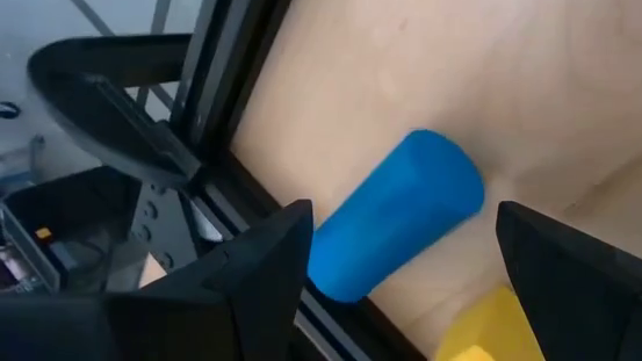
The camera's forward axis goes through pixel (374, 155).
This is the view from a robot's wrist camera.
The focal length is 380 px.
- Using camera axes x right, y down, z forward, what displacement in meters would take the gripper's fingertips to the blue cylinder?
= (0.002, -0.009, -0.011)
